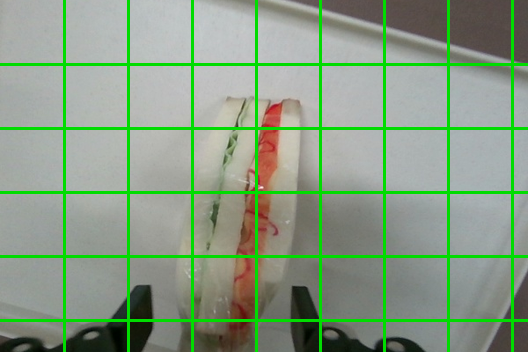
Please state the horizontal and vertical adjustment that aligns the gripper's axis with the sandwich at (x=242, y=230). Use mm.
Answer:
9 mm right, 34 mm up
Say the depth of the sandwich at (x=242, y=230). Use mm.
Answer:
158 mm
